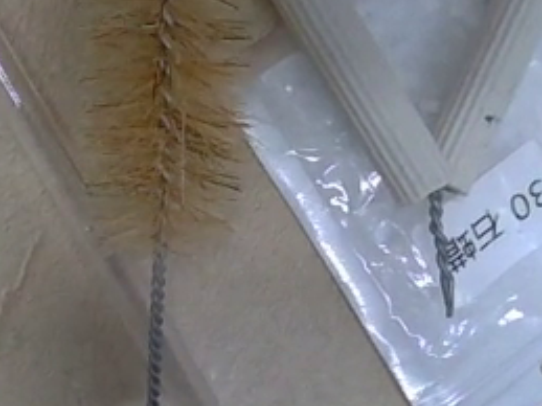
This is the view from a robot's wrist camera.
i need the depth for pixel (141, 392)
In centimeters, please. 16.4 cm
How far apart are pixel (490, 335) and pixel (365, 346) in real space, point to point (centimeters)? 2.5 cm
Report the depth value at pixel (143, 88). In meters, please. 0.151 m
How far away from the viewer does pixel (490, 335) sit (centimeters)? 18.1 cm
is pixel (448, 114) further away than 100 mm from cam yes
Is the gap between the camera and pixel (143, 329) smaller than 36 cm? yes
